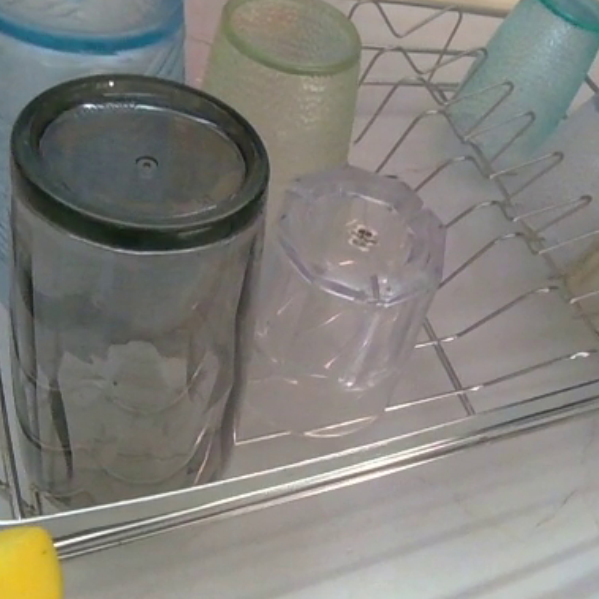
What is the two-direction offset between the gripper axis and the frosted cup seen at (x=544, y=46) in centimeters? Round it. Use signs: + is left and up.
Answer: (-12, 6)
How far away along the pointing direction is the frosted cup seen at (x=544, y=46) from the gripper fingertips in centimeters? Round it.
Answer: 35
